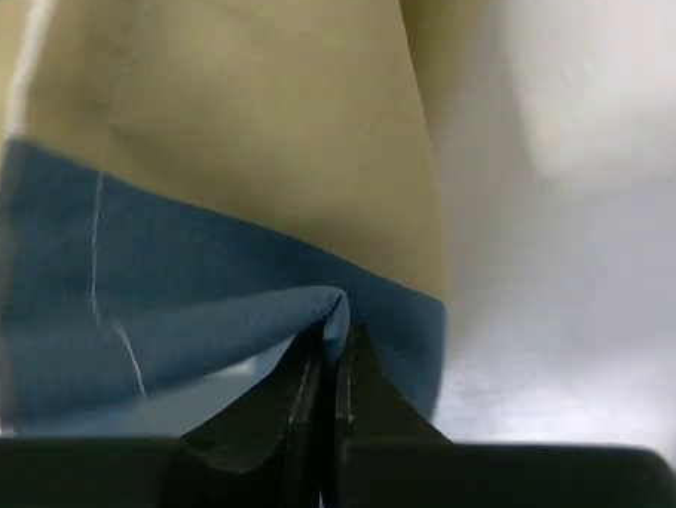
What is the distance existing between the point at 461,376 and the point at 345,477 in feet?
0.695

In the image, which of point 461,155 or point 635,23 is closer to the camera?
point 635,23

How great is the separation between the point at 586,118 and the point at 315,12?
9.5cm

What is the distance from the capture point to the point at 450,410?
0.793ft

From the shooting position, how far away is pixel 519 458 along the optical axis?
33 millimetres

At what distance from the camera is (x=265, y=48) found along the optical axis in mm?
185

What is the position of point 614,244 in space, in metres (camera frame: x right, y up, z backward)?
(0.095, 0.003, -0.197)

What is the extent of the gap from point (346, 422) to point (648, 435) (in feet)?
0.564

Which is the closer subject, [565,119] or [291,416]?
[291,416]

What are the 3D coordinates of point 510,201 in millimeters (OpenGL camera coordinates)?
(62, 19, -209)

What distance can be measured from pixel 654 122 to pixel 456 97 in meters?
0.066

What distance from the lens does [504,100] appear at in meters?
0.202

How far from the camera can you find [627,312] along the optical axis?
200mm

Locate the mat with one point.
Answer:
(214, 134)

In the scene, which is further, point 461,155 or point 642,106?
point 461,155

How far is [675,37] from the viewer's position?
0.573 feet

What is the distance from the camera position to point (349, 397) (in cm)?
9.5

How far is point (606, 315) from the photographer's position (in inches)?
8.02
